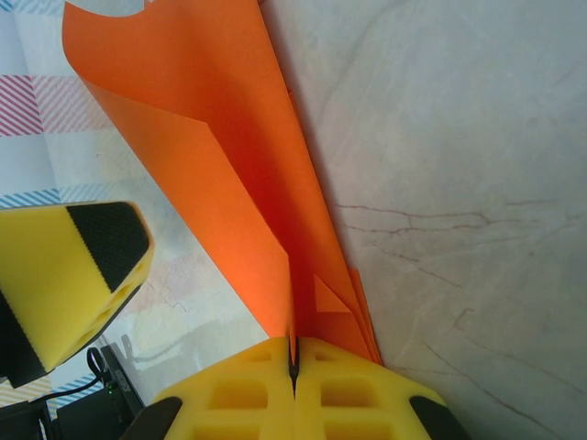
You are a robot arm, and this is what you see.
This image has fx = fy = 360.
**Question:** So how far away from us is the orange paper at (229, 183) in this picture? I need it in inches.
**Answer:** 3.5in

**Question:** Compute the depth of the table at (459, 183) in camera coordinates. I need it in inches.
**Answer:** 2.2in

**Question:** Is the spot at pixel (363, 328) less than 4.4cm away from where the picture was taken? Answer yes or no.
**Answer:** no

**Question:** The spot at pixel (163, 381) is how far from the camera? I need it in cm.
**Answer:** 24.8cm

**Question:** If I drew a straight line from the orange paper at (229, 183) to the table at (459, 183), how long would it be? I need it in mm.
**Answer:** 53mm

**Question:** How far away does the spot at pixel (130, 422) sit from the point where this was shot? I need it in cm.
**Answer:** 36.7cm

